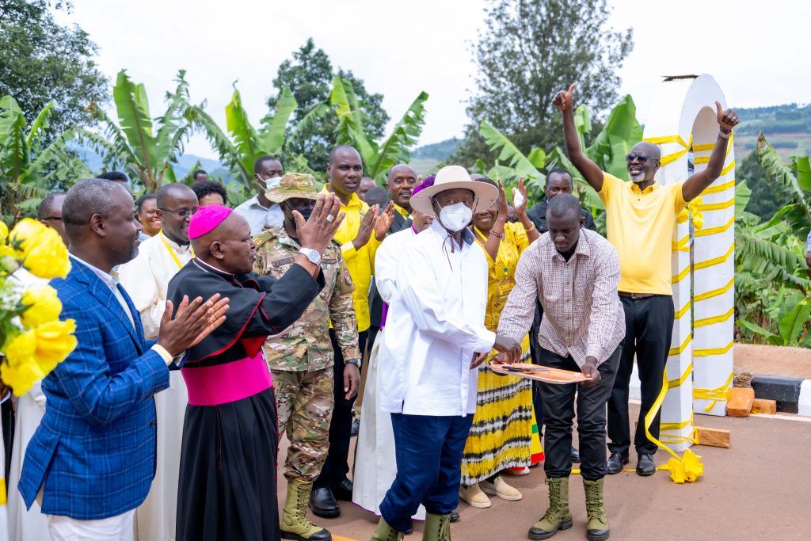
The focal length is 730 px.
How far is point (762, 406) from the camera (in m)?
7.73
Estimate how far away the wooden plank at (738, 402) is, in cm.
758.6
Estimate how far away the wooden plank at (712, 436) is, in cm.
663.3
